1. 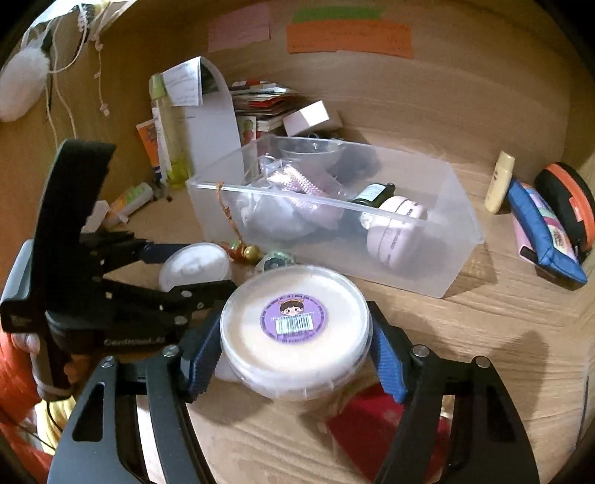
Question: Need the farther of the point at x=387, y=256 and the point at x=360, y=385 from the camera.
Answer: The point at x=387, y=256

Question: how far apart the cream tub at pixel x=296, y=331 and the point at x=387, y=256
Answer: Approximately 10.7 cm

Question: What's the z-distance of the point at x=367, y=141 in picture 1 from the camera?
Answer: Approximately 34.9 cm

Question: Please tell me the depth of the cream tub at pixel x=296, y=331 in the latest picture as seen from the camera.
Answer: Approximately 9.4 cm

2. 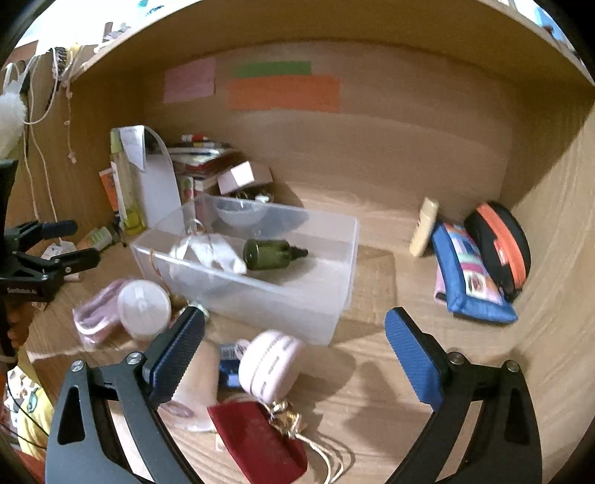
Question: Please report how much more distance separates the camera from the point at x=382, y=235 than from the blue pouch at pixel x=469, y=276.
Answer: Approximately 18.8 cm

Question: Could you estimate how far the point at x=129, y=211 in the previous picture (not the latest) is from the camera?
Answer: Approximately 31.1 cm

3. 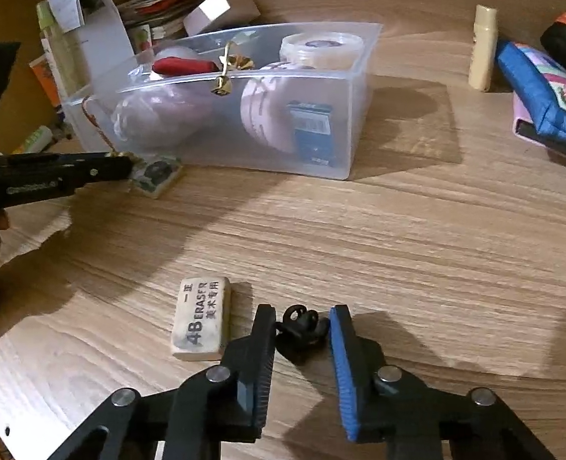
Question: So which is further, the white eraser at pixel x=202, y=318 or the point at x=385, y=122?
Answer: The point at x=385, y=122

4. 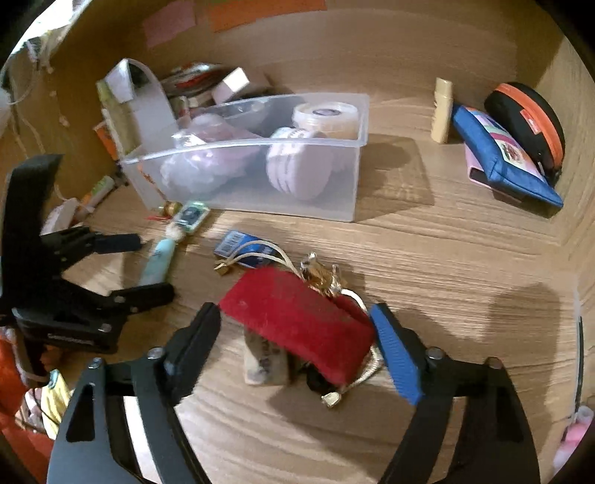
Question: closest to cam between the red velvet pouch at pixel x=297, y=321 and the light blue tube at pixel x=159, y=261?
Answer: The red velvet pouch

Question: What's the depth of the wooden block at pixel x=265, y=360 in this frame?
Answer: Approximately 11.2 cm

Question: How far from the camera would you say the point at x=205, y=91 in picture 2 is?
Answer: Approximately 35.6 cm

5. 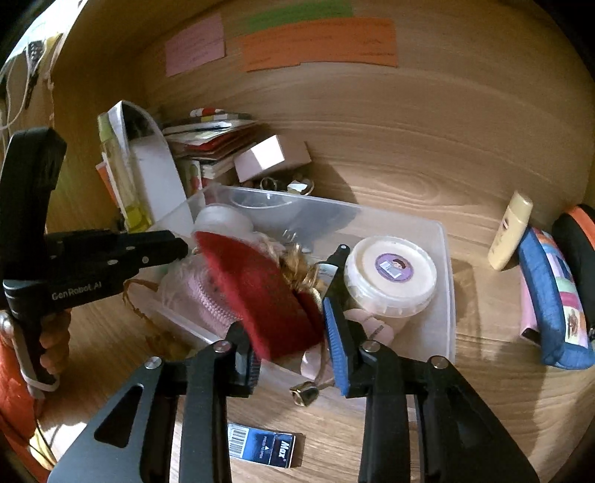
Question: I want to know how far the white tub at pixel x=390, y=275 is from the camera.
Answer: Approximately 14.5 cm

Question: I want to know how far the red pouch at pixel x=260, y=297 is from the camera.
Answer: Approximately 8.9 cm

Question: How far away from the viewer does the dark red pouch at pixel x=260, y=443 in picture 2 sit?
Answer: Approximately 11.1 cm

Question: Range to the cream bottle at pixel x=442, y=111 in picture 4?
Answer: Approximately 22.9 cm

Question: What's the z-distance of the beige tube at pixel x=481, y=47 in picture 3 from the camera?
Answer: Approximately 23.7 cm

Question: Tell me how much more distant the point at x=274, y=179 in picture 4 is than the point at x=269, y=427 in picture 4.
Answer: Approximately 8.0 cm

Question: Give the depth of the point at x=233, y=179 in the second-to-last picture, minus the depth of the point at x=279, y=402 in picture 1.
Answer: 6.2 cm

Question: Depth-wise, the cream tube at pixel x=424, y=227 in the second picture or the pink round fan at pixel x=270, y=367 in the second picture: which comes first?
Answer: The pink round fan

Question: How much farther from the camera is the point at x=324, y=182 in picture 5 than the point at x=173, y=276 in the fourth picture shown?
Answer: 14.0 cm

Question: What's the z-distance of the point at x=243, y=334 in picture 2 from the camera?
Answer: Approximately 23.5 cm

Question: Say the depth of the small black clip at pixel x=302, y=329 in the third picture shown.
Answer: Approximately 11.8 cm

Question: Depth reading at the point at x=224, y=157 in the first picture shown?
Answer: Approximately 23.7 cm

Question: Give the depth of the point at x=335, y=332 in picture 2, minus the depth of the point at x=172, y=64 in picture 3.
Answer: 6.7 cm

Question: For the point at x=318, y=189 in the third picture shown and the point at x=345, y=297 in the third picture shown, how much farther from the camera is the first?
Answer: Approximately 5.4 cm

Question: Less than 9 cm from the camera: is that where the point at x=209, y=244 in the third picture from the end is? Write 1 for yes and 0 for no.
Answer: 0

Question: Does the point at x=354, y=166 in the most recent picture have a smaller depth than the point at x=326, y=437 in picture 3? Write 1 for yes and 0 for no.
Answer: 0

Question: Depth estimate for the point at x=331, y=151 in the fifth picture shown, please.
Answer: Approximately 28.3 cm

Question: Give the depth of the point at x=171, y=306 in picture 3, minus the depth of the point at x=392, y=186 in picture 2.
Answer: -21.0 cm

